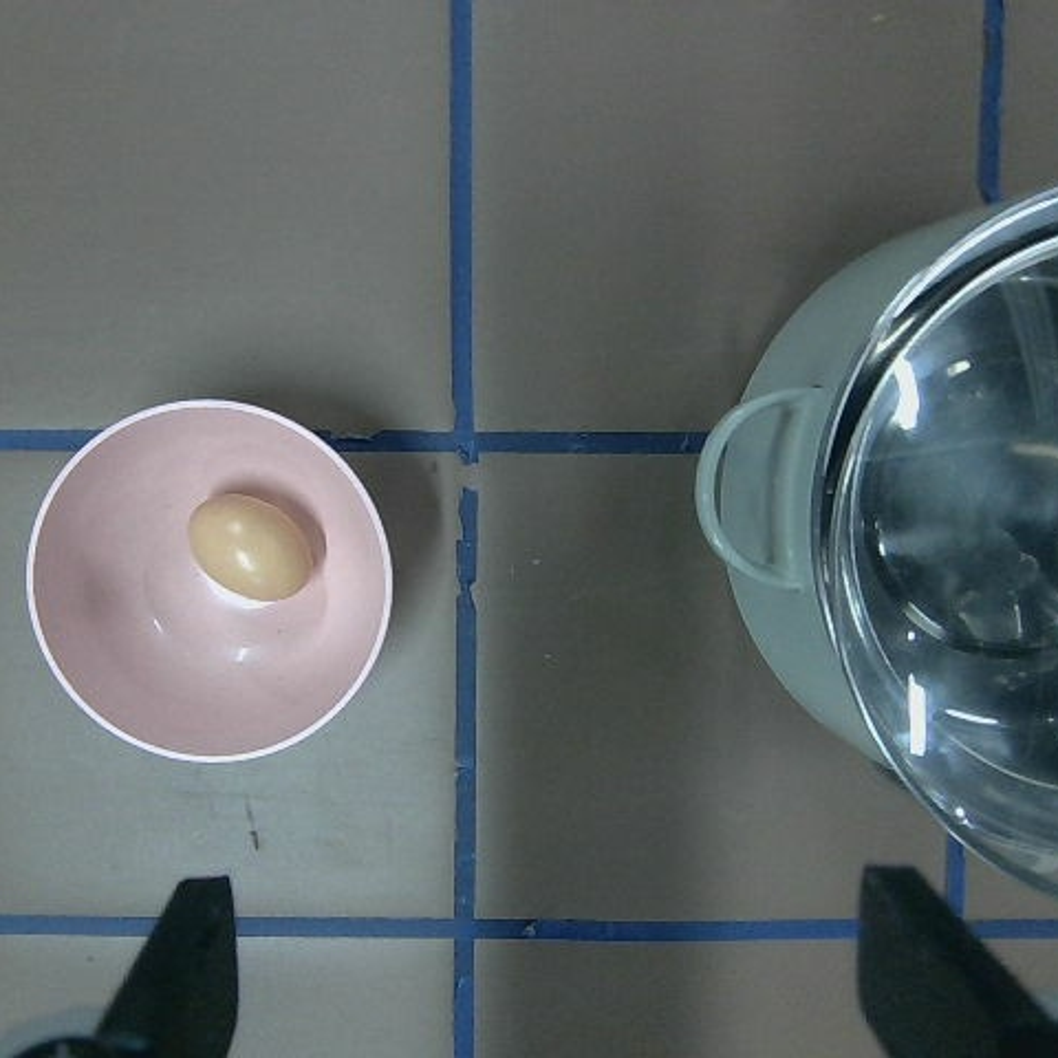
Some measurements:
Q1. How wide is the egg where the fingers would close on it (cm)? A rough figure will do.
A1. 4 cm

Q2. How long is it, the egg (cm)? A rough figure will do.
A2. 6 cm

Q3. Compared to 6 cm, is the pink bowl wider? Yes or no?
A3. yes

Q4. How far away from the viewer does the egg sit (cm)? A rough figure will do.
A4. 45 cm

